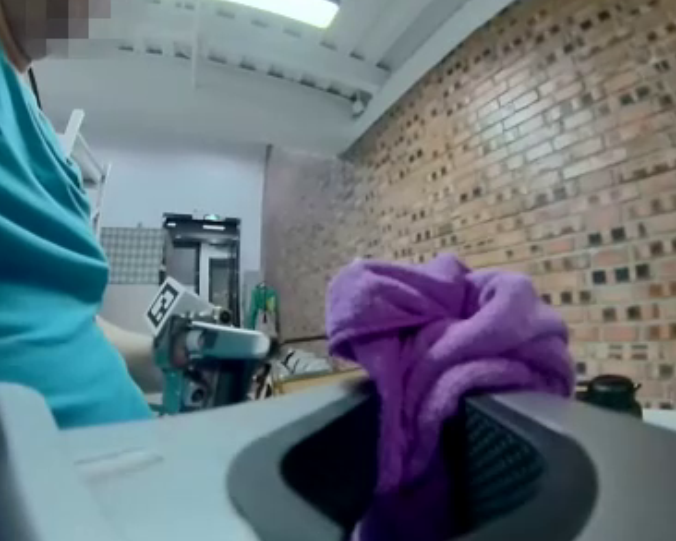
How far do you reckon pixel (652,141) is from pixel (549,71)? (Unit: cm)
48.8
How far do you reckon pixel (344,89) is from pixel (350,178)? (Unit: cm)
77.9
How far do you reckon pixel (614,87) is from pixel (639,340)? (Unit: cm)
80.5
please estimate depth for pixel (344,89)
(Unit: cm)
212.0
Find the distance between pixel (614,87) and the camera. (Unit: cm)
47.0
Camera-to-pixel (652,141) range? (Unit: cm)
40.0
